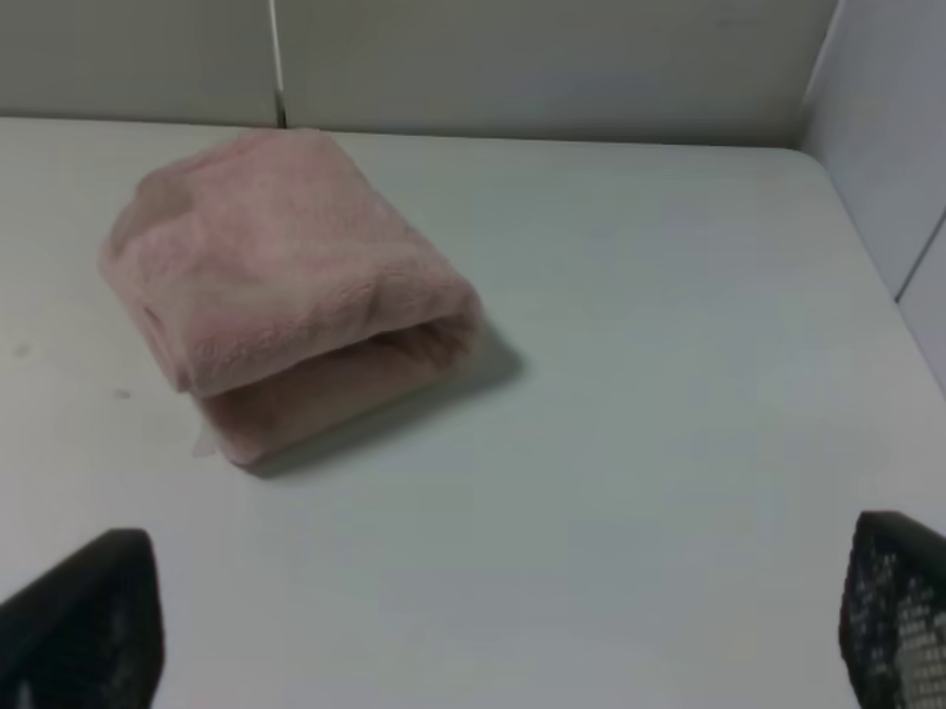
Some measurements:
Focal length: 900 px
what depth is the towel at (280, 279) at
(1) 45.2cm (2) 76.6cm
1
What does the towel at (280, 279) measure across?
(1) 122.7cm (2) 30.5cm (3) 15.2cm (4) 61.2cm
3
